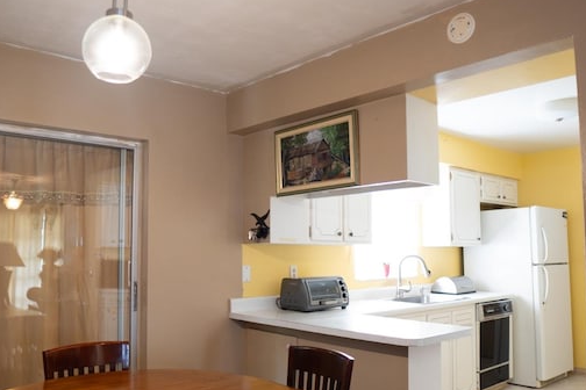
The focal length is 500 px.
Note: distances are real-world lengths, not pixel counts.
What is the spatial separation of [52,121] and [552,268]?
4703 mm

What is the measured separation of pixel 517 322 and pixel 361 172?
123 inches

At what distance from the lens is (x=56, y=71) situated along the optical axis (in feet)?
9.18

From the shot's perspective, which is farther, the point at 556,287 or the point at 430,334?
the point at 556,287

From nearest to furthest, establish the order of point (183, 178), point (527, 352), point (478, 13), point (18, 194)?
point (478, 13)
point (18, 194)
point (183, 178)
point (527, 352)

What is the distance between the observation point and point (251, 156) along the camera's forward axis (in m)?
3.55

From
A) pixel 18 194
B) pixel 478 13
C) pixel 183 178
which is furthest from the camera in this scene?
pixel 183 178

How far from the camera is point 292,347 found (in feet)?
6.53

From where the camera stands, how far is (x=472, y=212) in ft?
16.8

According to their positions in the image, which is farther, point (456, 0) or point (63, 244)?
point (63, 244)

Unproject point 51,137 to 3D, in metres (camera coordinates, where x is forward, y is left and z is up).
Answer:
(2.87, 1.40, 0.33)

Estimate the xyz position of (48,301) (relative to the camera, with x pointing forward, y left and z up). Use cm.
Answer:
(280, 140, -61)

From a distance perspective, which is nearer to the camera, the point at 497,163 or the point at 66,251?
the point at 66,251

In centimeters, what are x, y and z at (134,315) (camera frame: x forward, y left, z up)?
(307, 99, -75)

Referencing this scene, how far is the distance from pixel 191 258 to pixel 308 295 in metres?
0.83

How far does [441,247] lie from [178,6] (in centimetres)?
390

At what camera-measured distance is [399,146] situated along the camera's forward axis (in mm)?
2644

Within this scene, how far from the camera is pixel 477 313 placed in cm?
447

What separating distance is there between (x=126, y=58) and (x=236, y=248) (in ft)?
7.26

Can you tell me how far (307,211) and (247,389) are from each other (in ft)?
6.19

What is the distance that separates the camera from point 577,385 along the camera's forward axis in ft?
16.1

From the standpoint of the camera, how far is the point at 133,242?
314 centimetres

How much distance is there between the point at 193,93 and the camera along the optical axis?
3.38 metres
